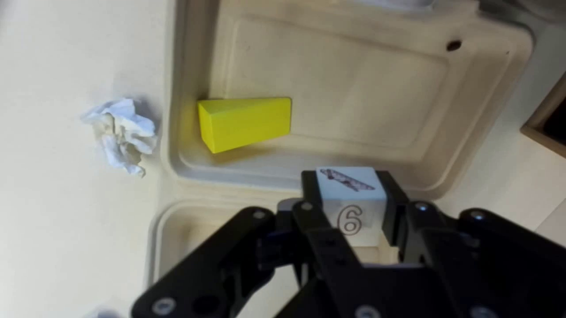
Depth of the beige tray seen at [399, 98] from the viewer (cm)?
25.0 centimeters

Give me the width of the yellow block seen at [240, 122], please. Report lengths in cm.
3.2 centimeters

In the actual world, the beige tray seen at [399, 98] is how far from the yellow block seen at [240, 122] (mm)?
124 millimeters

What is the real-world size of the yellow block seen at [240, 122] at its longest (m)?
0.064 meters

